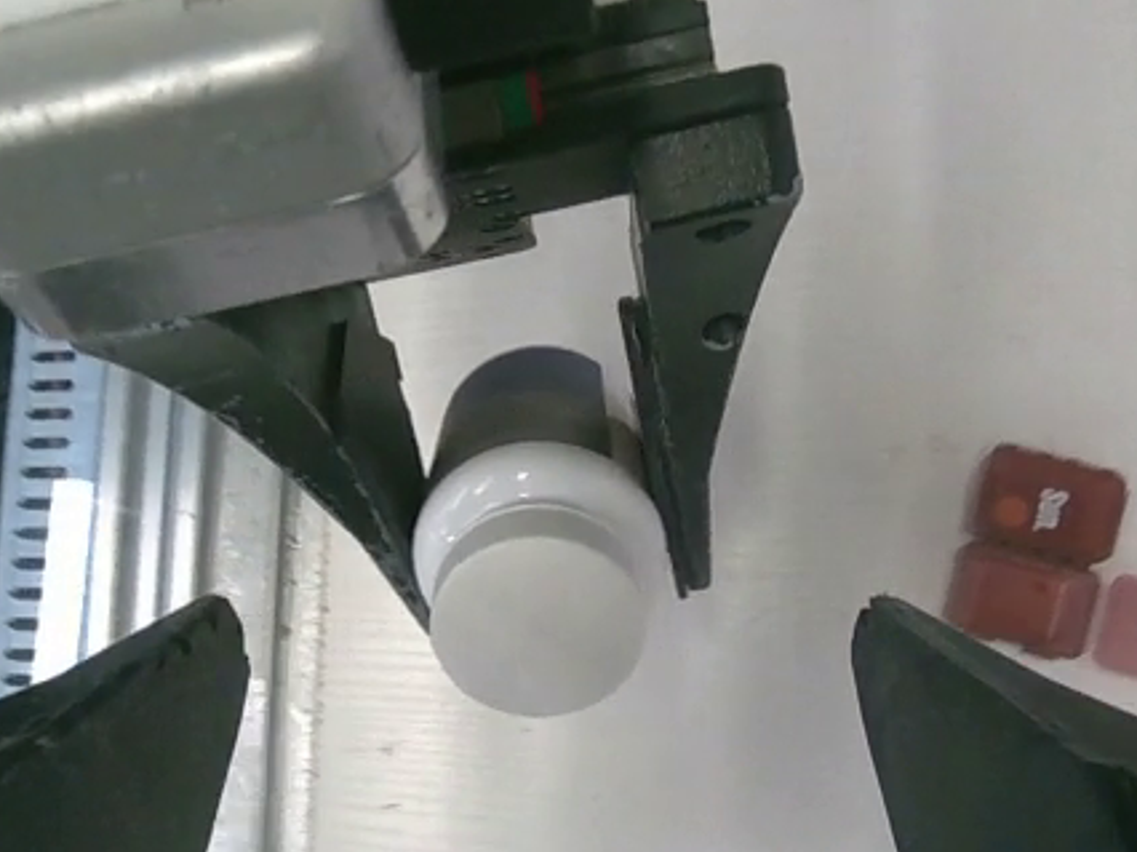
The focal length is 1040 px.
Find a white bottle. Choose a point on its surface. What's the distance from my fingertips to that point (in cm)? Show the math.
Where the fingertips would meet: at (551, 619), depth ~ 14.9 cm
White bottle: at (543, 570), depth ~ 18.0 cm
Forward = object depth - fingertip depth = 18.0 - 14.9 = 3.1 cm
Right of the fingertips ~ -0.2 cm
Down from the fingertips ~ -0.5 cm
Straight-line distance = sqrt(forward**2 + right**2 + down**2) = sqrt(3.1**2 + (-0.2)**2 + (-0.5)**2) = 3.1 cm
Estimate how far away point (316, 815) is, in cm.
34.6
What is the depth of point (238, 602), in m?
0.363
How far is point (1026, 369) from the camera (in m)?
0.327
